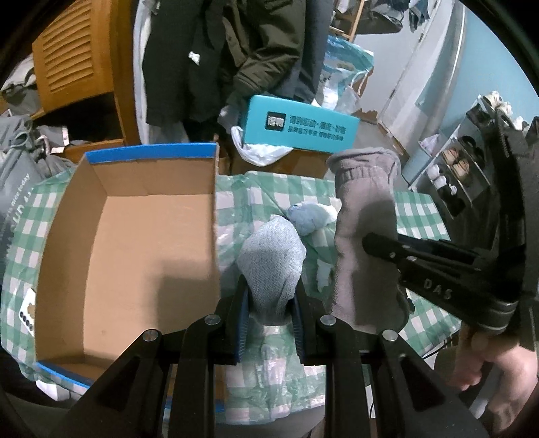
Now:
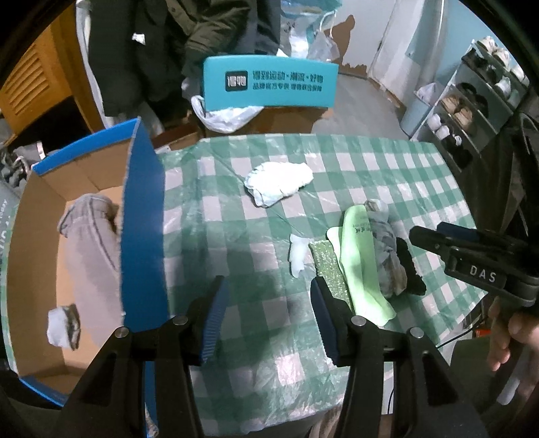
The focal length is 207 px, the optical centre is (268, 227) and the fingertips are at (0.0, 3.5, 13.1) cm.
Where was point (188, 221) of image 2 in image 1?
[240, 238]
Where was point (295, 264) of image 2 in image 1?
[320, 282]
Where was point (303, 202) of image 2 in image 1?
[326, 236]
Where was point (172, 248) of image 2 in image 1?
[225, 258]
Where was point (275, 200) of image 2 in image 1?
[309, 232]
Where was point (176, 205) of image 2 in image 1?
[228, 223]
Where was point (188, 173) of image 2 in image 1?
[239, 198]
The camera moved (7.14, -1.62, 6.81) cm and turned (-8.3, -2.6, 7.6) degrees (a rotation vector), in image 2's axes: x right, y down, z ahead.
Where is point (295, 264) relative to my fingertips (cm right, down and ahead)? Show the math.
In image 1: (320, 282)
Lens distortion: too large to triangulate
Depth ≈ 25.1 cm
Right of the camera ≈ 3.4 cm
Down from the camera ≈ 4.6 cm
Offset = (right, down, depth) − fingertips = (3.4, 4.6, 25.1) − (0.0, 3.5, 13.1) = (3.4, 1.1, 12.0) cm
Is that point where the fingertips would close? no
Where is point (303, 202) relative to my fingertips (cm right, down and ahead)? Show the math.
In image 1: (326, 236)
Lens distortion: too large to triangulate
Depth ≈ 29.3 cm
Right of the camera = (x − centre x) × depth ÷ focal length = (303 − 268) × 29.3 ÷ 207 = 5.0 cm
Down from the camera = (y − centre y) × depth ÷ focal length = (202 − 227) × 29.3 ÷ 207 = -3.5 cm
Offset = (right, down, depth) − fingertips = (5.0, -3.5, 29.3) − (0.0, 3.5, 13.1) = (5.0, -7.0, 16.2) cm
Is that point where the fingertips would close? no
